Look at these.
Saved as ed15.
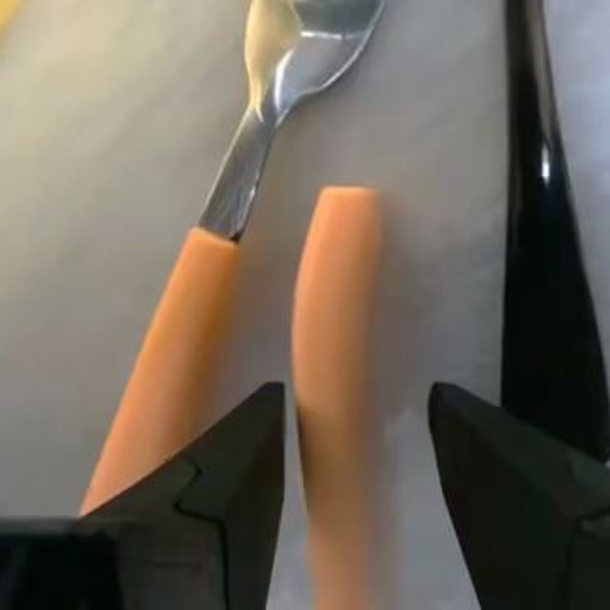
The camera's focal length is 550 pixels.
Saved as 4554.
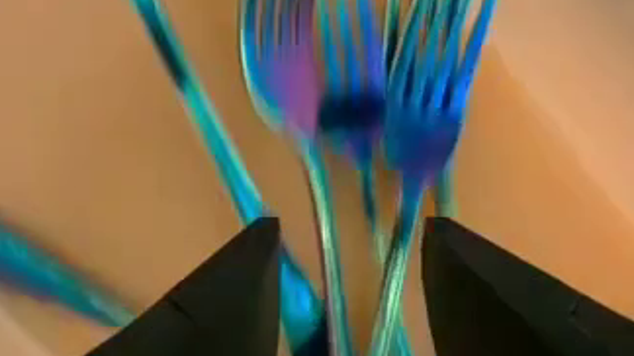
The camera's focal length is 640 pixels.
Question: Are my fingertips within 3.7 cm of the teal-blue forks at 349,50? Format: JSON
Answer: {"estimate": false}

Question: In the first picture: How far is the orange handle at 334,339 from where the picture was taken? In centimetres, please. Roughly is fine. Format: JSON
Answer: {"estimate_cm": 10}

